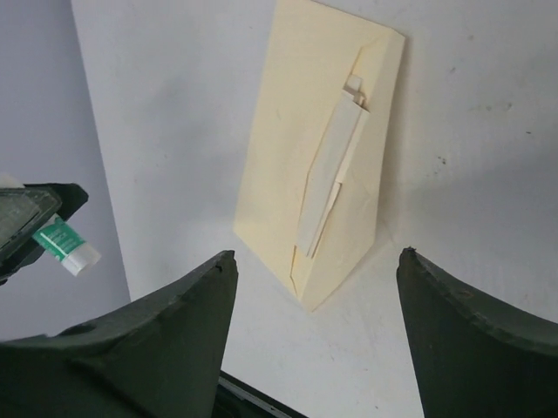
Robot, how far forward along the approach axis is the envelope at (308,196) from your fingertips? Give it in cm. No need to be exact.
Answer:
Approximately 12 cm.
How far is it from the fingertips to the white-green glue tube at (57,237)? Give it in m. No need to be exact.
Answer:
Something like 0.19 m.
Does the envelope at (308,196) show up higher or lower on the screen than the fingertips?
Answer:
In the photo, the envelope at (308,196) appears higher than the fingertips.
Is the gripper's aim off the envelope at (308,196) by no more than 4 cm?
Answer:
No
